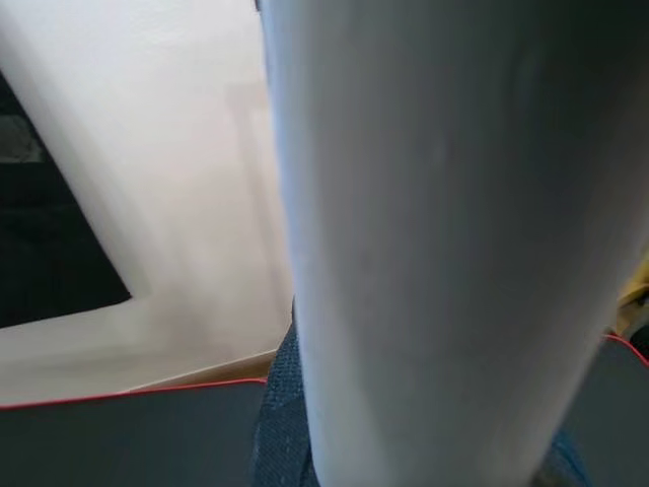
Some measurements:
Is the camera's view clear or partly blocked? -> Partly blocked
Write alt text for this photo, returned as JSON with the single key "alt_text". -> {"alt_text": "A big smooth grey-white object close to the camera, with a white surface, a black panel and a dark red-edged surface behind it."}
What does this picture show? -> A smooth pale grey object fills much of the close-up view, in front of a white surface with a black panel, some dark blue fabric and a dark surface with red edging.
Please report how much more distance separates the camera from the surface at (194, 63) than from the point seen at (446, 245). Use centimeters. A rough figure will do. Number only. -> 39
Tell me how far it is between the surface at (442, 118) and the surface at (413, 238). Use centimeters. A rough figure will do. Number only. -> 2
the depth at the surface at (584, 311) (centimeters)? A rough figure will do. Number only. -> 8
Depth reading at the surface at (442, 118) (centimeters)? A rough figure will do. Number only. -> 5
